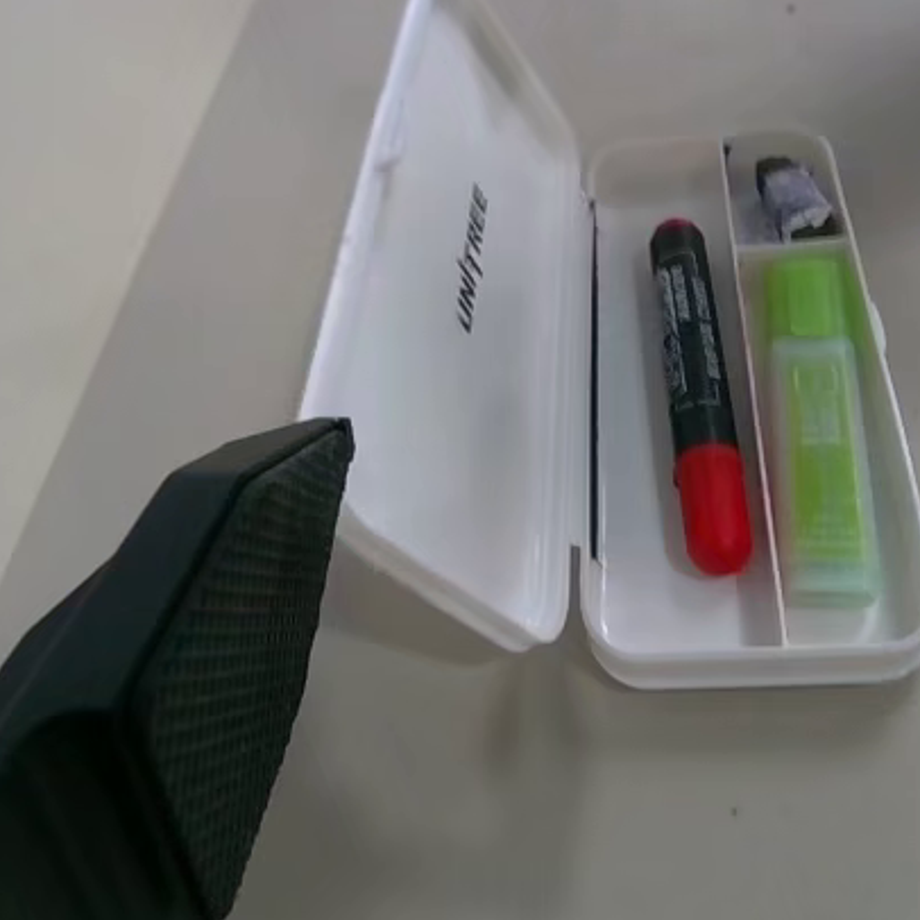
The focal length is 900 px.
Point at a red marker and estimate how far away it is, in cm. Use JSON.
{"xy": [696, 390], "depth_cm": 25.0}
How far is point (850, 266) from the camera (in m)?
0.27
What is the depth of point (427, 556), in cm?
16.8
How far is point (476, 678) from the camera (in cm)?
22.5
